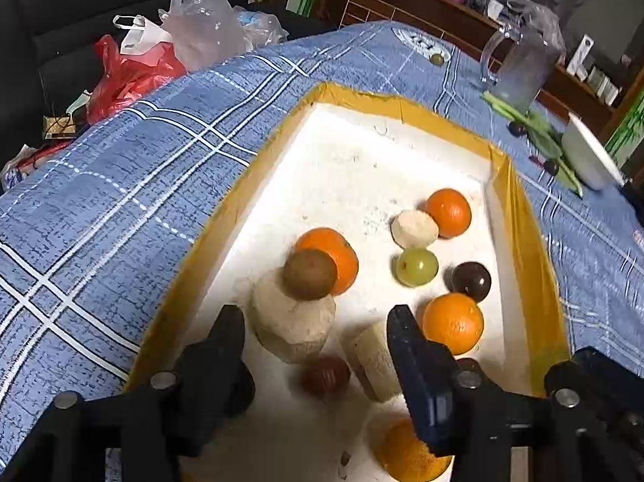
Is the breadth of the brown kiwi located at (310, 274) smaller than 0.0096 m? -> no
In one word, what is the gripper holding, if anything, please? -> Nothing
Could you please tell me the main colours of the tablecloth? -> Blue with white lines
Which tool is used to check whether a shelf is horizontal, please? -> A spirit level
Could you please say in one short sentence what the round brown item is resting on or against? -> The round brown item is on the largest pale chunk, next to an orange fruit.
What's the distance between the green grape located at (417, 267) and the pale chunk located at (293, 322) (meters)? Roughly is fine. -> about 0.09 m
